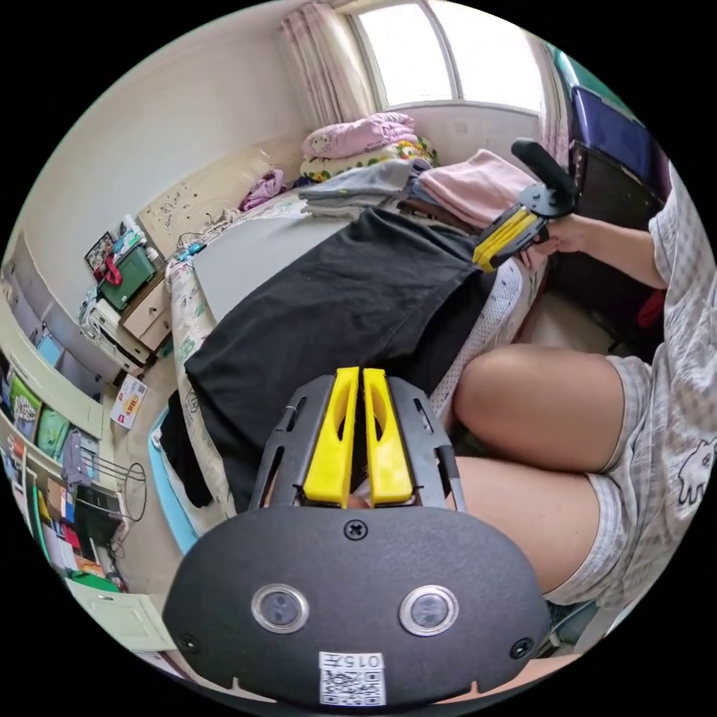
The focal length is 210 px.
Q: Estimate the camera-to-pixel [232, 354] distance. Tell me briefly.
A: About 11.8 inches.
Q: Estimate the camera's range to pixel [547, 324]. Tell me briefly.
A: The depth is 31.8 inches.
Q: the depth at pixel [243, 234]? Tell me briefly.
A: The camera is 32.9 inches from pixel [243, 234].
